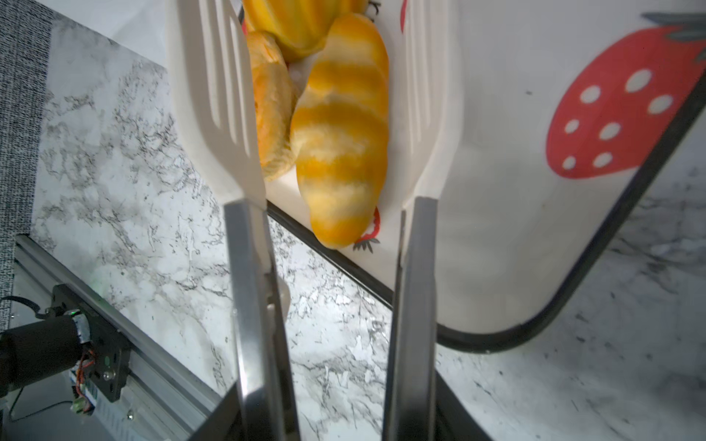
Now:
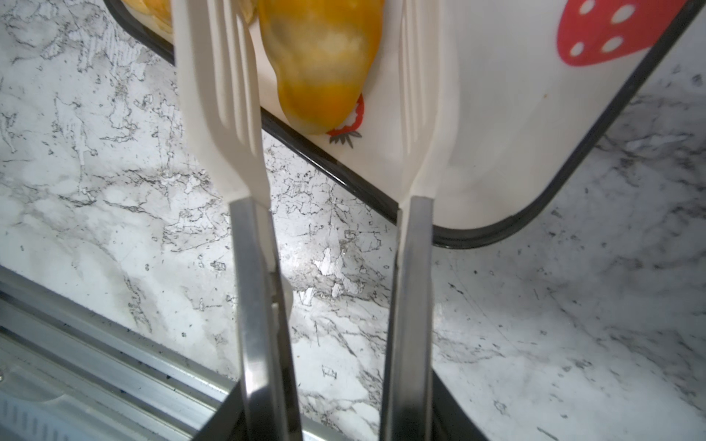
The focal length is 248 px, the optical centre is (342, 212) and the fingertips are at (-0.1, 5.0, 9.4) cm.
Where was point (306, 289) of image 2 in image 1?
[343, 372]
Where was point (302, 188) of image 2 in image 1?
[336, 282]
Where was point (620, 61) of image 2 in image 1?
[612, 176]
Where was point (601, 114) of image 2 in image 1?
[604, 219]
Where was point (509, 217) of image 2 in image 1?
[522, 324]
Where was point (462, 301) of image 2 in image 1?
[491, 402]
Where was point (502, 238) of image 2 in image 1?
[524, 341]
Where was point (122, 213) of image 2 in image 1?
[212, 296]
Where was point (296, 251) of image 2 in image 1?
[333, 336]
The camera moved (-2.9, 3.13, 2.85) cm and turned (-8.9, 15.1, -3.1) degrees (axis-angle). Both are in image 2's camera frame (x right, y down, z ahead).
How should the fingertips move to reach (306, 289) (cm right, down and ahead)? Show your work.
Match in image 1: (343, 372)
Lens distortion: small, but non-square pixels can throw off triangulation
Estimated depth ≈ 15.2 cm
Right of the camera ≈ -2.2 cm
Down from the camera ≈ 4.5 cm
From the fingertips = (right, down, depth) - fingertips = (-2.2, 4.5, 15.2) - (-0.1, 5.0, 9.4) = (-2.1, -0.5, 5.8) cm
Between the fingers? no
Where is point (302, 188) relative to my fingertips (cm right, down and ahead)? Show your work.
Match in image 1: (336, 282)
Lens distortion: small, but non-square pixels can throw off triangulation
Estimated depth ≈ 14.5 cm
Right of the camera = (x - centre x) · depth / focal length = (302 - 342) · 14.5 / 248 = -2.3 cm
Down from the camera = (y - centre y) · depth / focal length = (188 - 212) · 14.5 / 248 = -1.4 cm
From the fingertips = (right, down, depth) - fingertips = (-2.3, -1.4, 14.5) - (-0.1, 5.0, 9.4) = (-2.2, -6.4, 5.1) cm
Between the fingers? no
